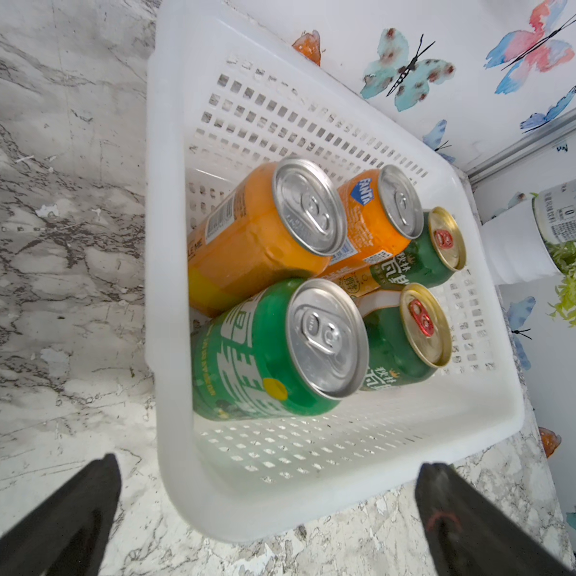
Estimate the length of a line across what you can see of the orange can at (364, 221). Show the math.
True size: about 6.1 cm
Edge pixels: (349, 181), (379, 262)
Size in the image = sqrt((379 - 349)^2 + (262 - 181)^2) = 86 px
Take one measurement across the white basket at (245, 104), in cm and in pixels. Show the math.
True size: about 26.8 cm
Edge pixels: (294, 51), (349, 505)
Size in the image = sqrt((349 - 294)^2 + (505 - 51)^2) = 457 px
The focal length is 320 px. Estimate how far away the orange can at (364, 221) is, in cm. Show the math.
Depth = focal length * true size / size in the image = 320 * 6.1 / 86 = 22.7 cm
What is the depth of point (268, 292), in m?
0.155
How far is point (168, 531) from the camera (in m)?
0.195
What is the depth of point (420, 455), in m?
0.192
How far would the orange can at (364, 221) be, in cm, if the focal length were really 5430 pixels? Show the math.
Depth = focal length * true size / size in the image = 5430 * 6.1 / 86 = 385.2 cm
